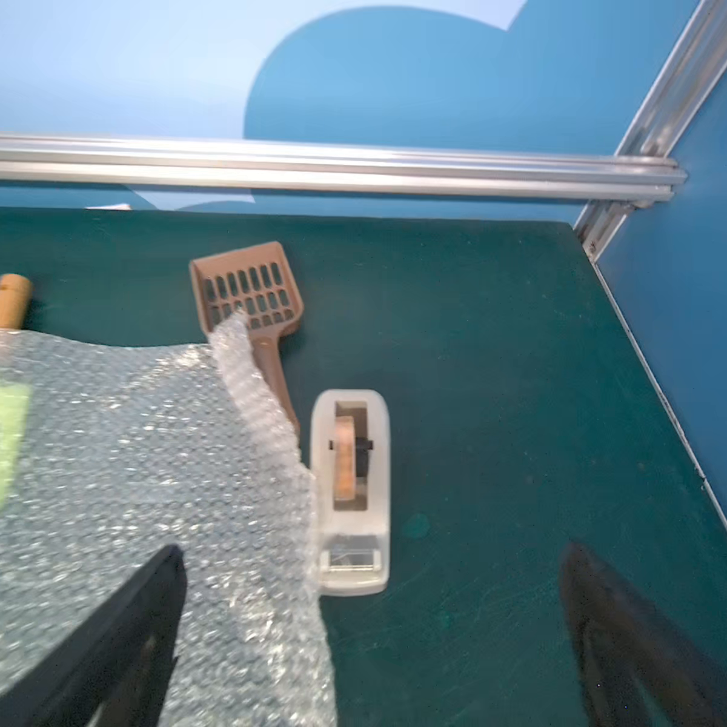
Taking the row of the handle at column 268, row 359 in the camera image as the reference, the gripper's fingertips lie below it.
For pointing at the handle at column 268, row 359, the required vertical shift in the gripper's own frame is down.
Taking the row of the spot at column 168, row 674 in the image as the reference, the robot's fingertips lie above it.
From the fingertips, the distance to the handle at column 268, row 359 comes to 0.267 m.
